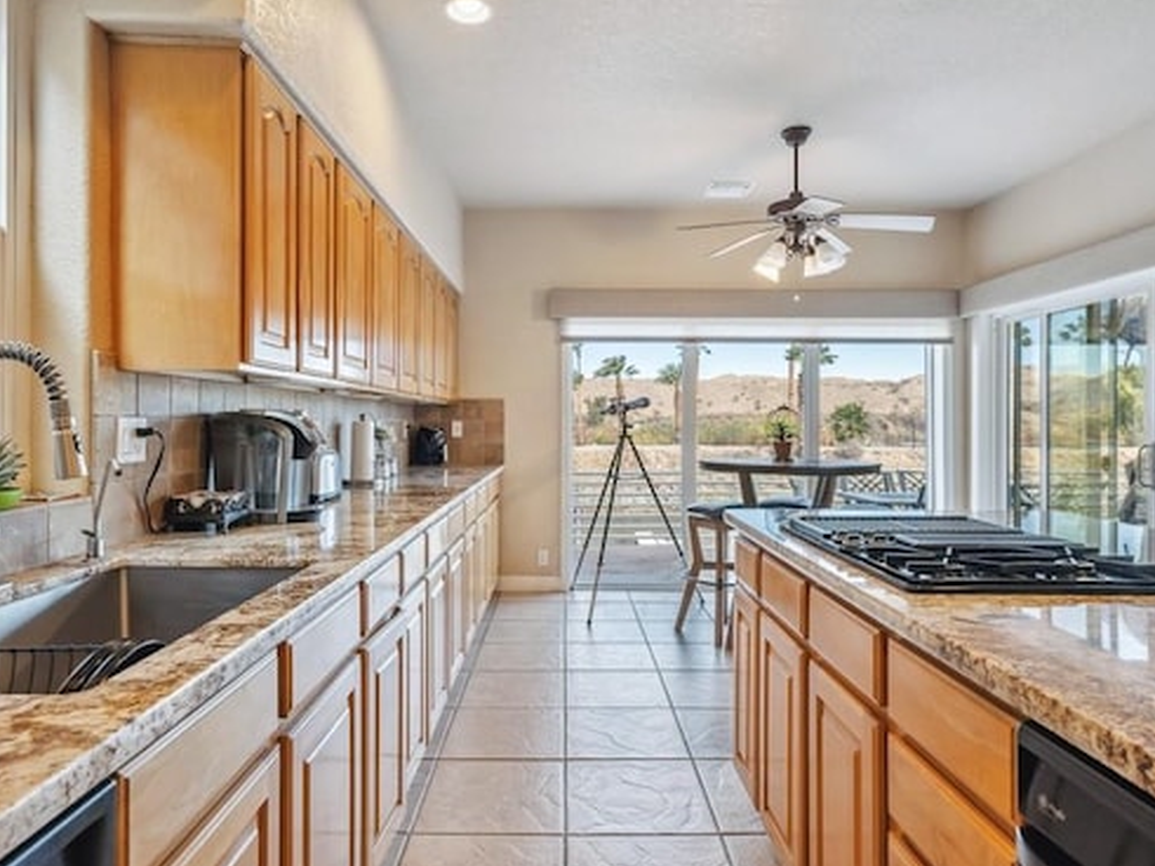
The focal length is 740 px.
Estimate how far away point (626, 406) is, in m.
4.41
